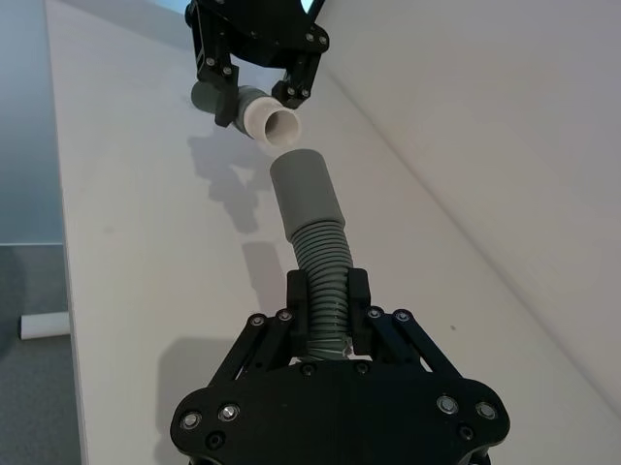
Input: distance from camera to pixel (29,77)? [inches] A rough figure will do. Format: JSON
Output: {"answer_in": 29}
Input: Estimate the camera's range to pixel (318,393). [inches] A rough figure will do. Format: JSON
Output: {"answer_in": 4}
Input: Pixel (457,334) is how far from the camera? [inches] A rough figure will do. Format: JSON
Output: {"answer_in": 15}
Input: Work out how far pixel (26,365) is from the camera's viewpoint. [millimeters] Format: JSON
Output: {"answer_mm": 865}
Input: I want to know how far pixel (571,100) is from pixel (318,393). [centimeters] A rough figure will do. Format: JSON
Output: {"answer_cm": 49}
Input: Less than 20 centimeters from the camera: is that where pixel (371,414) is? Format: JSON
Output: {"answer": true}
